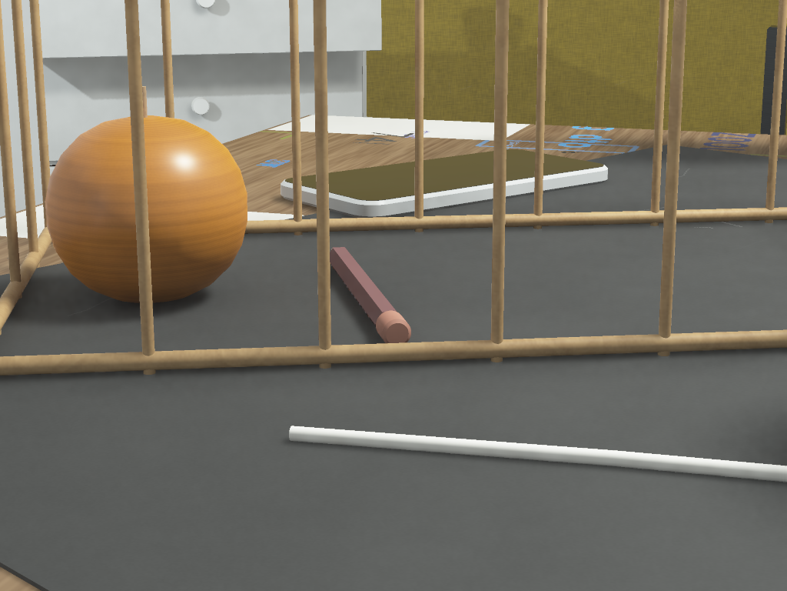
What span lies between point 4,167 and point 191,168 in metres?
0.069

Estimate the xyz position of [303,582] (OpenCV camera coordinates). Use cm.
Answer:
(-1.8, 5.6, 27.5)

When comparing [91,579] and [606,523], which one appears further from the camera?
[606,523]

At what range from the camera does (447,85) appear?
339.1 cm

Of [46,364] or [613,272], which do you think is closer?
[46,364]

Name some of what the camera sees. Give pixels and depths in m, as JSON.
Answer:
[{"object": "pencil", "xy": [370, 298], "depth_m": 0.452}]

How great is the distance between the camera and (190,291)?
0.468 metres

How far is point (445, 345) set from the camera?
409mm

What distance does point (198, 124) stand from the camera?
7.201 feet

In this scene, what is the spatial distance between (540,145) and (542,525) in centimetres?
30.5

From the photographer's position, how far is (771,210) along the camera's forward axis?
601 millimetres

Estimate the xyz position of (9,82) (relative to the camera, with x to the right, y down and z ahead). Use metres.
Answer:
(-0.273, -0.151, 1.001)

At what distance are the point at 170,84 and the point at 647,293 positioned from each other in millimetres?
208

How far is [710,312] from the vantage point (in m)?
0.465

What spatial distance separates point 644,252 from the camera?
55.0 cm

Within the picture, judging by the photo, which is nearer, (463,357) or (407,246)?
(463,357)

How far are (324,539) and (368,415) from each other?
0.077 meters

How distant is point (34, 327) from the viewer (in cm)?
44.9
